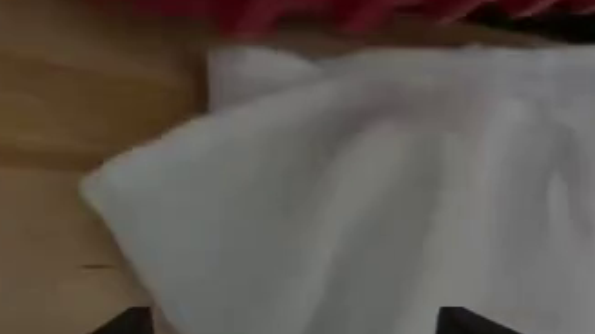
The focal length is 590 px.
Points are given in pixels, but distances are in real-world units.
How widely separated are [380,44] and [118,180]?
112 millimetres

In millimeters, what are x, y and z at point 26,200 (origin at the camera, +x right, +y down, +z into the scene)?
(-72, 9, 150)

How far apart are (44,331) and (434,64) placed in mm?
165

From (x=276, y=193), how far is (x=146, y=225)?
4.1 centimetres

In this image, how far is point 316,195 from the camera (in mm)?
182

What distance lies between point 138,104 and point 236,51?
36 mm

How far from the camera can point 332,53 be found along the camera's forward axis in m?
0.21

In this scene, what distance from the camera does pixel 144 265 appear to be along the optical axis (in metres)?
0.16

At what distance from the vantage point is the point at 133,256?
15.7 cm

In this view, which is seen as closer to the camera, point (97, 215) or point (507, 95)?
point (97, 215)

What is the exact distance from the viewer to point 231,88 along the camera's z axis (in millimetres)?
182

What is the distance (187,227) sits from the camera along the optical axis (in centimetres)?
16.5

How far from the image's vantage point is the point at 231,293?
0.544 feet

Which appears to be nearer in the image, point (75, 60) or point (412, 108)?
point (75, 60)

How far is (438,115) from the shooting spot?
21.4cm

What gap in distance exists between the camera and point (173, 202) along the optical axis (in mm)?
164

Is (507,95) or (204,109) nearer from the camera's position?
(204,109)

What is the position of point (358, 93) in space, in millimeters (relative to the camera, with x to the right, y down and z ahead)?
(20, -24, 206)

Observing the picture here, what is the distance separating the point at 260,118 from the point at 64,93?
5.7 cm

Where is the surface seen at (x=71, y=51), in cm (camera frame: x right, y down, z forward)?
(-6.5, -3.3, 16.8)

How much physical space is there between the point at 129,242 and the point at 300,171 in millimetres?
57
